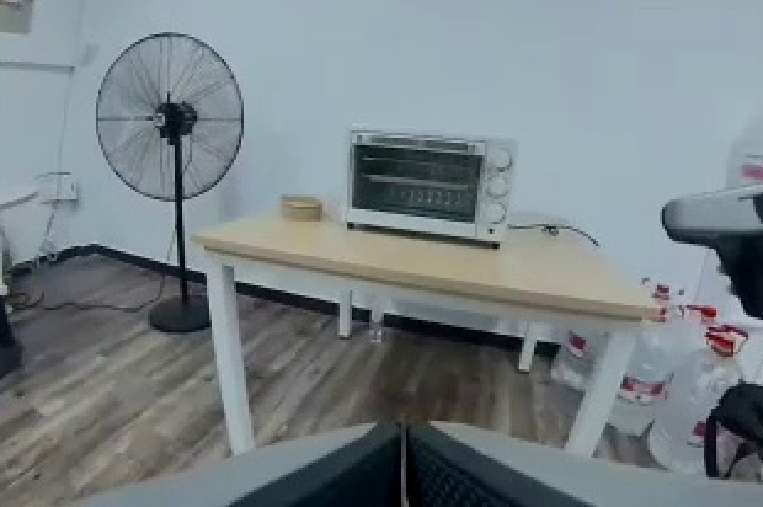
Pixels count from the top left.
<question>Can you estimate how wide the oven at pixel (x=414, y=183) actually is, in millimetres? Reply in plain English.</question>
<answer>The oven at pixel (x=414, y=183) is roughly 233 mm across.</answer>
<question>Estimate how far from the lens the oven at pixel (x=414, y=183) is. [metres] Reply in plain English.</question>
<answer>In this image, the depth of the oven at pixel (x=414, y=183) is roughly 0.92 m.</answer>
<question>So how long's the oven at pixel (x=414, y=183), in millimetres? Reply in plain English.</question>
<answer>The object referred to as the oven at pixel (x=414, y=183) is roughly 406 mm long.</answer>
